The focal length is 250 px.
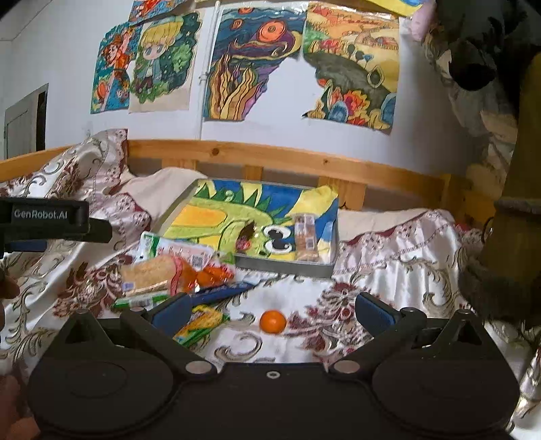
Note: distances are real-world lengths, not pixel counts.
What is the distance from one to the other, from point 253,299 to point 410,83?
25.02 inches

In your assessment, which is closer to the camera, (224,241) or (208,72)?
(224,241)

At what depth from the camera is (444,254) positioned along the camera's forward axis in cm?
32.1

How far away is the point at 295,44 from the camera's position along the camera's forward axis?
53.5 centimetres

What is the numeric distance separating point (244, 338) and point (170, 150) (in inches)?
22.54

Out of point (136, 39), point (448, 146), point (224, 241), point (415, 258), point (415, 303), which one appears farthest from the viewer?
point (136, 39)

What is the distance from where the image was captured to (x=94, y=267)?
0.37 meters

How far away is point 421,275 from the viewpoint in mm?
329

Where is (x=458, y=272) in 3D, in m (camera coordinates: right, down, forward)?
(0.244, 0.052, 0.266)

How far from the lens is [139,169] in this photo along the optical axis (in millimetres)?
693

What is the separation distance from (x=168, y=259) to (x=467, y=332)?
40.6 cm

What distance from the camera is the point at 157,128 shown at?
0.70 m

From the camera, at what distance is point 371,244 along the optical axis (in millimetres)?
432

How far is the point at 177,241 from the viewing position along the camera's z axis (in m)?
0.42

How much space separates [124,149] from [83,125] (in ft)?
1.35

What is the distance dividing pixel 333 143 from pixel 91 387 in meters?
0.66

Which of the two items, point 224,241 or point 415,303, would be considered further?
point 224,241

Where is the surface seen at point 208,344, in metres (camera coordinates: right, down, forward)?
(-0.074, 0.125, 0.261)

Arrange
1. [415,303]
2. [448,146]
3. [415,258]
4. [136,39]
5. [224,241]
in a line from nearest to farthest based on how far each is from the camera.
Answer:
[415,303], [415,258], [224,241], [448,146], [136,39]

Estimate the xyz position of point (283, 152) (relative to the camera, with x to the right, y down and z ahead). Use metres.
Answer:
(0.023, -0.195, 0.583)

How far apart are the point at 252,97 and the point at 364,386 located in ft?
2.29

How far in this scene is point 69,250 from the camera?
1.091 ft

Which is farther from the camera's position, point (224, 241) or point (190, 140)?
point (190, 140)
